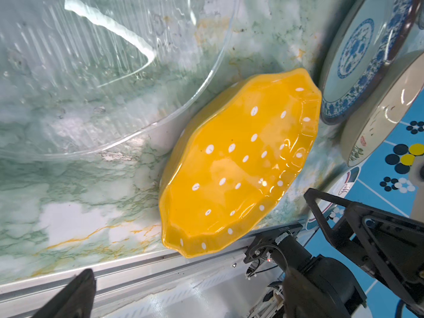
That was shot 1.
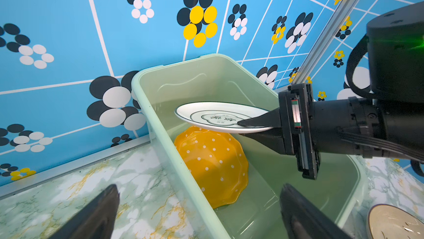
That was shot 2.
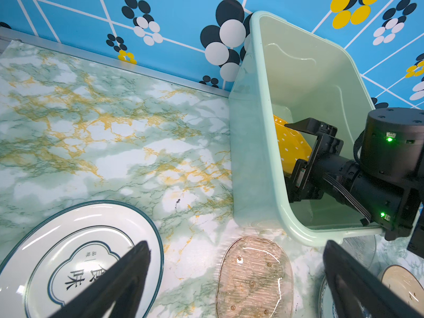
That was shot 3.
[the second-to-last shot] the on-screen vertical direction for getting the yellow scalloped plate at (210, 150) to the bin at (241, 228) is down
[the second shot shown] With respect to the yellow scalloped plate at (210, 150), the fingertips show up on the left side of the frame.
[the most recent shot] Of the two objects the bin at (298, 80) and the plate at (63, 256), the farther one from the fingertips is the bin.
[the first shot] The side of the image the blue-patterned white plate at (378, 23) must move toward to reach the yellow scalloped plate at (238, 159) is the left.
